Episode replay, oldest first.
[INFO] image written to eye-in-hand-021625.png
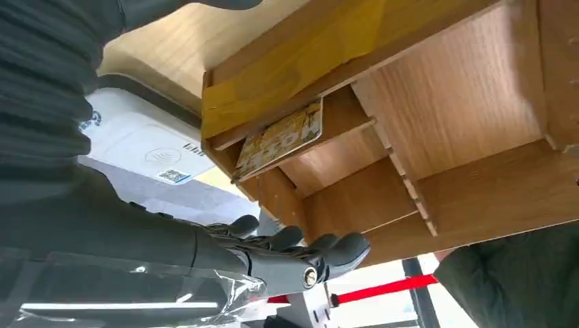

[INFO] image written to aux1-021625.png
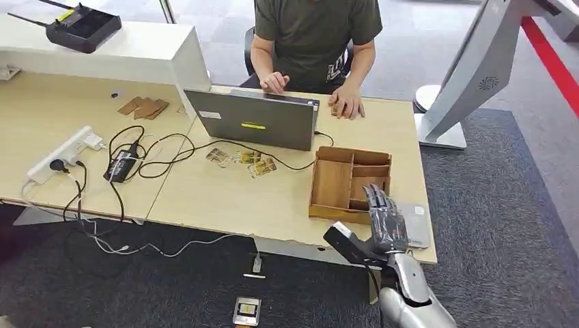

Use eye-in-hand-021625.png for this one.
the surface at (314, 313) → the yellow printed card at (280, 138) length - 1.230 metres
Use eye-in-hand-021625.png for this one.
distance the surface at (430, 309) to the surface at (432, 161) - 3.227 metres
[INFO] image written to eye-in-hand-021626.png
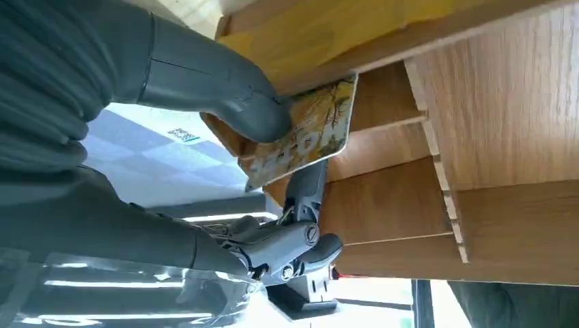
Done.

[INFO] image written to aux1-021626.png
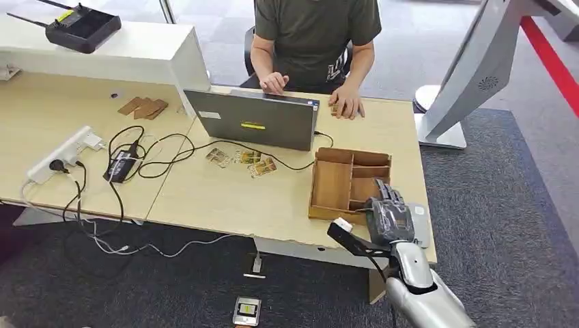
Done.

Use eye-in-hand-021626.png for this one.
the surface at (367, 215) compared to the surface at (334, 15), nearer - the surface at (334, 15)
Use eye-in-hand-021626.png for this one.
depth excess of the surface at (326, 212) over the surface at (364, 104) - 0.101 metres
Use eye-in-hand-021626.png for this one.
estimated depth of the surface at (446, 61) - 0.143 metres
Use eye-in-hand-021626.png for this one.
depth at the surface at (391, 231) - 0.191 metres
